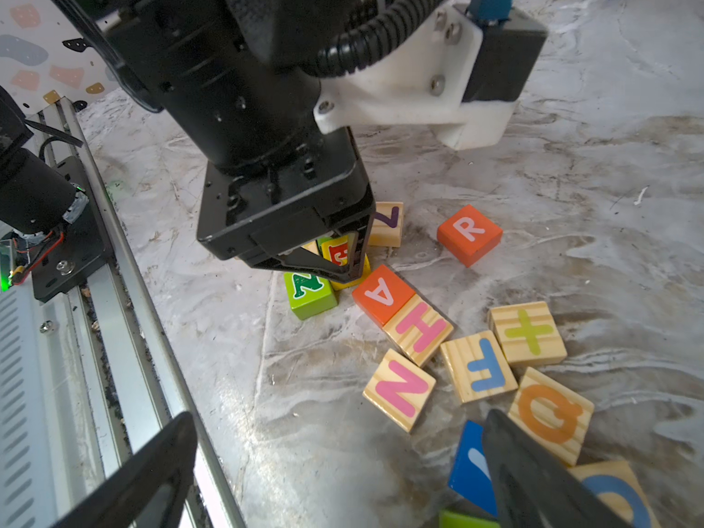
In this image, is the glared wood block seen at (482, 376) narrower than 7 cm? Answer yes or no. Yes
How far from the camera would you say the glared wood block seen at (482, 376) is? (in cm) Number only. 16.1
